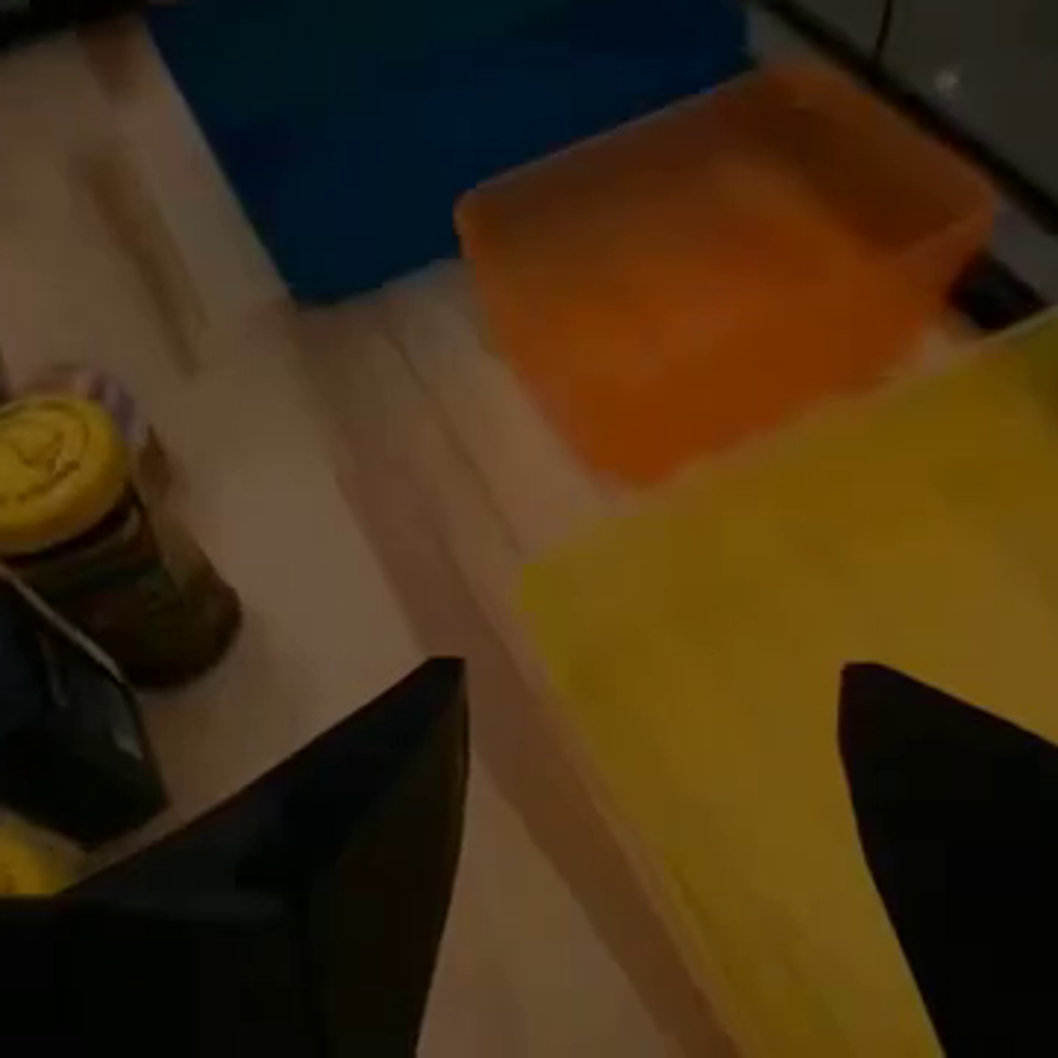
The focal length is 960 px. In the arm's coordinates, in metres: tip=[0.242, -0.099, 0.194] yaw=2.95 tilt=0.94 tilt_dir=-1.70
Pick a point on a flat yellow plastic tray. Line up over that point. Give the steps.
Flat yellow plastic tray: at (1041, 592)
Where the gripper would land: (670, 978)
Error right in the picture ≈ 0.141 m
Error up in the picture ≈ 0.125 m
Picture right, in the arm's axes = (cos(yaw), sin(yaw)) = (cos(2.95), sin(2.95)) = (-0.982, 0.190)
Picture up, in the arm's axes = (-sin(yaw), cos(yaw)) = (-0.190, -0.982)
Move = error right × picture right + error up × picture up = 0.141 × (-0.982, 0.190) + 0.125 × (-0.190, -0.982) = (-0.162, -0.096) m
New position = tip + move = (0.242, -0.099) + (-0.162, -0.096) = (0.080, -0.195) m
Distance to move = √((-0.162)² + (-0.096)²) = 0.188 m
Lined up to begin with (within 0.02 m)? 0.188 ≥ 0.02, so no
